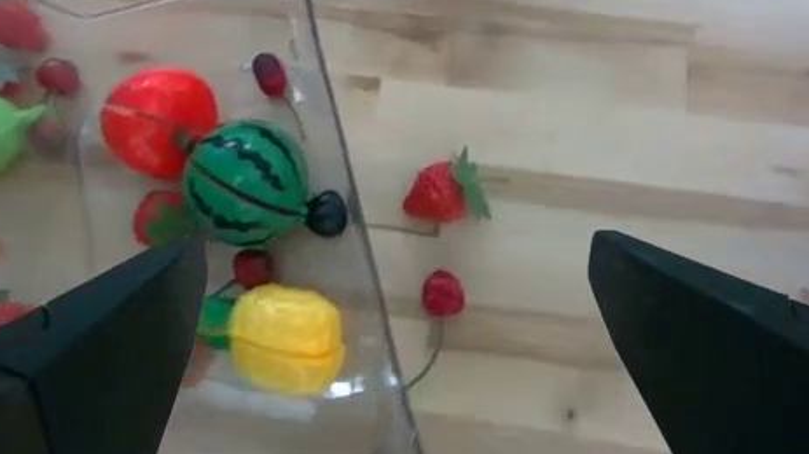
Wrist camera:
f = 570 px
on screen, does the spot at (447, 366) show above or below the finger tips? Below
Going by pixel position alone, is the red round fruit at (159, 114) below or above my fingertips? Above
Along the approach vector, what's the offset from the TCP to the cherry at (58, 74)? 23.2 cm
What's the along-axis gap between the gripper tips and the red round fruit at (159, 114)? 17.7 cm
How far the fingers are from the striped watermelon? 16.8 cm
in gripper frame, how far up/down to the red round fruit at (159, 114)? 2.2 cm down
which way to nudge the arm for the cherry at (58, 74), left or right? Left
